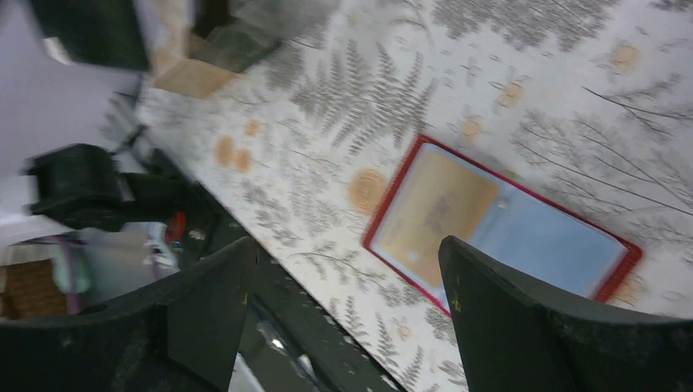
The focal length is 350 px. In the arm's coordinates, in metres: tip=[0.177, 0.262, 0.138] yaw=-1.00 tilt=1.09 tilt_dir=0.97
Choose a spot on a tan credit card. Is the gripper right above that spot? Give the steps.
Tan credit card: pixel (446, 195)
Spot straight below the gripper: (459, 236)
Gap right in the picture ≈ -0.004 m
Gap up in the picture ≈ 0.029 m
Picture right, in the arm's axes = (cos(yaw), sin(yaw)) = (cos(-1.00), sin(-1.00)) = (0.540, -0.841)
Picture up, in the arm's axes = (-sin(yaw), cos(yaw)) = (0.841, 0.540)
Move = gap right · picture right + gap up · picture up = -0.004 · (0.540, -0.841) + 0.029 · (0.841, 0.540) = (0.022, 0.019) m
Target = tip + move = (0.177, 0.262) + (0.022, 0.019) = (0.199, 0.281) m
Distance to move = √(0.022² + 0.019²) = 0.029 m
Lined up (within 0.02 m)? 0.029 ≥ 0.02, so no
